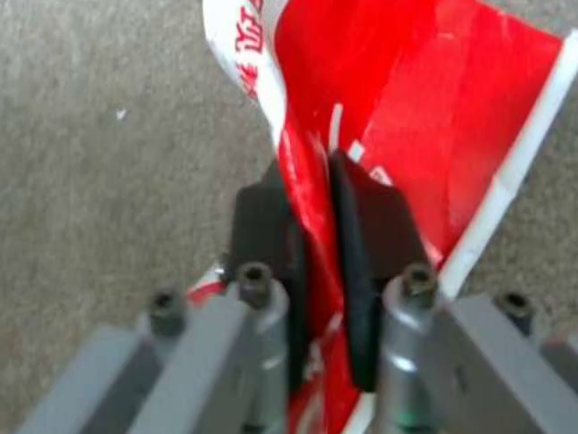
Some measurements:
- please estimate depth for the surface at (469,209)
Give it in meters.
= 0.135
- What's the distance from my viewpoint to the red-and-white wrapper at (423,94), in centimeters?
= 13.7
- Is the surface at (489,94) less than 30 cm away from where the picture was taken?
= Yep.
